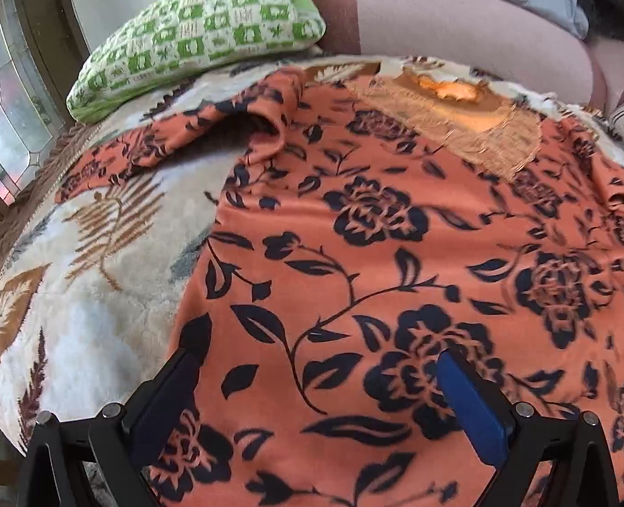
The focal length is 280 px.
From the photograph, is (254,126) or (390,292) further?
(254,126)

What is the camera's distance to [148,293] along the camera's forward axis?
0.163 metres

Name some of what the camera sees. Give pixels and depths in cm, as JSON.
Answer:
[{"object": "fluffy cream leaf blanket", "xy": [103, 321], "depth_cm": 14.2}]

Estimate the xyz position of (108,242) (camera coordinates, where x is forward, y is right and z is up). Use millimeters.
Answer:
(192, -173, 12)

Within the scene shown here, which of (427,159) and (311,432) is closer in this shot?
(311,432)

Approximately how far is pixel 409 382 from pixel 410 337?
0.078 feet

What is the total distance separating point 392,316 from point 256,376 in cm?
7.7

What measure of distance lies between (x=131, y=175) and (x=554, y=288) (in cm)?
39.3

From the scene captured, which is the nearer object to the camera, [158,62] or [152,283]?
[152,283]

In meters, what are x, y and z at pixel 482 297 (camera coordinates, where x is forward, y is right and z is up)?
(0.138, 0.098, -0.024)

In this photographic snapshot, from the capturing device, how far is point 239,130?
27.0 centimetres

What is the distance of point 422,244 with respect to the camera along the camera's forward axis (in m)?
0.167

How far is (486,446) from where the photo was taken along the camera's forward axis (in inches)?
2.27

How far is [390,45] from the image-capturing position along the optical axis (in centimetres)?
43.2

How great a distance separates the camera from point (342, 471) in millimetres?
100

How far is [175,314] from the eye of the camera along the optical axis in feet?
0.512

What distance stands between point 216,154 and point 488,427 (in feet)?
0.936

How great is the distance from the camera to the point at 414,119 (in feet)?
0.871
